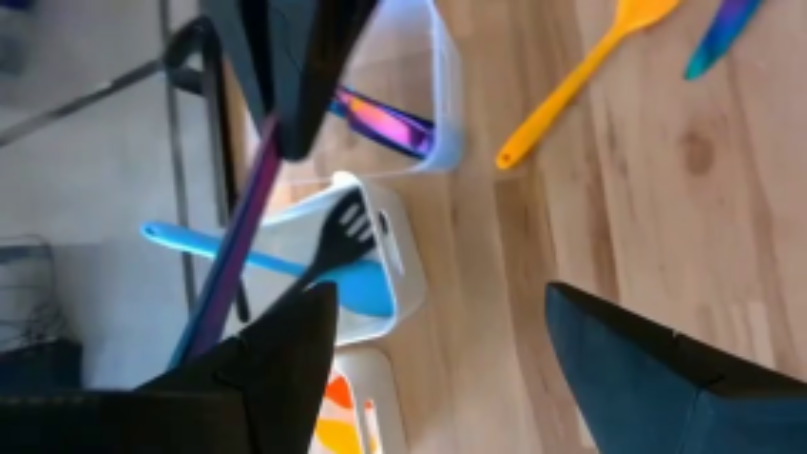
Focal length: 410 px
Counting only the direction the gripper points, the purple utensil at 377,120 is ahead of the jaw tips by 11 inches.
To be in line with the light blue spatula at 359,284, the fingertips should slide 2 inches left.
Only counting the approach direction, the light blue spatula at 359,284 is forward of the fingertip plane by 10 inches.
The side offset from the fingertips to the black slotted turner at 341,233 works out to 3 inches left.
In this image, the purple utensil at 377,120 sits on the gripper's left.
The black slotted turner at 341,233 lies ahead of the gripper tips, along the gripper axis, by 11 inches.
